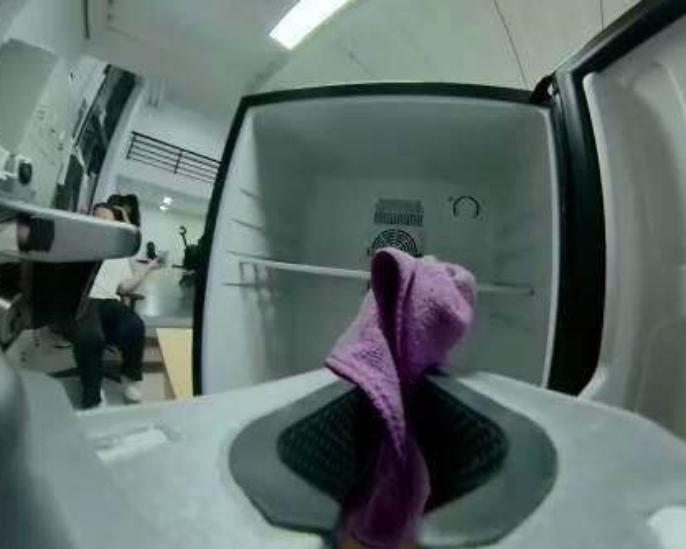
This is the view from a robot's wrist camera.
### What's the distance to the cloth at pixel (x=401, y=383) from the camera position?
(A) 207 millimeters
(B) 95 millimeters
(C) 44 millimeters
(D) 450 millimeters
B

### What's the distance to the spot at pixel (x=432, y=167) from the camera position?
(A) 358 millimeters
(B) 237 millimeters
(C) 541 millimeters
A

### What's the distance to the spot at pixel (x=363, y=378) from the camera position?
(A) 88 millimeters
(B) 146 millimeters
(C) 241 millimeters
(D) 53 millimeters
A

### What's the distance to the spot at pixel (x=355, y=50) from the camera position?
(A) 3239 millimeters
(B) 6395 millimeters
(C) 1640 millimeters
C

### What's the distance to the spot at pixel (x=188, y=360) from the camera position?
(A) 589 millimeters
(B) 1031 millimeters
A

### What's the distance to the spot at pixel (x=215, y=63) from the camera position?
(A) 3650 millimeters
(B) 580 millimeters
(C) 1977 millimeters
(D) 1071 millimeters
C

